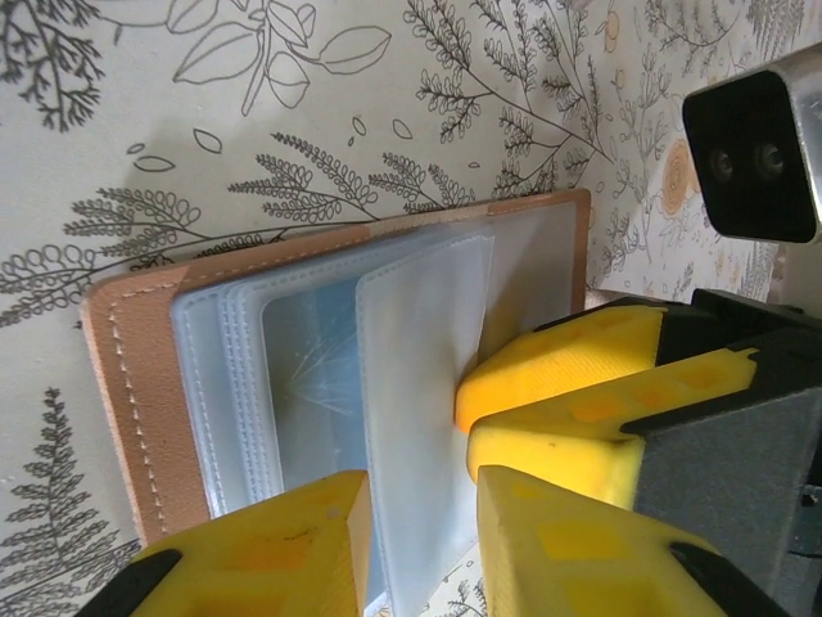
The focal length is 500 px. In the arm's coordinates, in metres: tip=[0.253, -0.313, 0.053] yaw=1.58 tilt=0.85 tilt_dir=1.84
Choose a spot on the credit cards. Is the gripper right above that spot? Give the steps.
Credit cards: at (314, 387)
Going straight down, the gripper lands at: (330, 441)
Gap right in the picture ≈ -0.003 m
Gap up in the picture ≈ 0.014 m
Picture right, in the arm's axes = (cos(yaw), sin(yaw)) = (cos(1.58), sin(1.58)) = (-0.009, 1.000)
Picture up, in the arm's axes = (-sin(yaw), cos(yaw)) = (-1.000, -0.009)
Move = gap right * picture right + gap up * picture up = -0.003 * (-0.009, 1.000) + 0.014 * (-1.000, -0.009) = (-0.014, -0.003) m
New position = tip + move = (0.253, -0.313) + (-0.014, -0.003) = (0.239, -0.316) m
Distance to move = sqrt((-0.014)^2 + (-0.003)^2) = 0.014 m
Lined up (within 0.02 m)? 0.014 < 0.02, so yes
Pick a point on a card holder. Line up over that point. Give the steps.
Card holder: at (129, 387)
Going straight down, the gripper lands at: (330, 441)
Gap right in the picture ≈ -0.037 m
Gap up in the picture ≈ 0.024 m
Picture right, in the arm's axes = (cos(yaw), sin(yaw)) = (cos(1.58), sin(1.58)) = (-0.009, 1.000)
Picture up, in the arm's axes = (-sin(yaw), cos(yaw)) = (-1.000, -0.009)
Move = gap right * picture right + gap up * picture up = -0.037 * (-0.009, 1.000) + 0.024 * (-1.000, -0.009) = (-0.024, -0.037) m
New position = tip + move = (0.253, -0.313) + (-0.024, -0.037) = (0.229, -0.350) m
Distance to move = sqrt((-0.024)^2 + (-0.037)^2) = 0.044 m
Lined up already (within 0.02 m)? 0.044 >= 0.02, so no
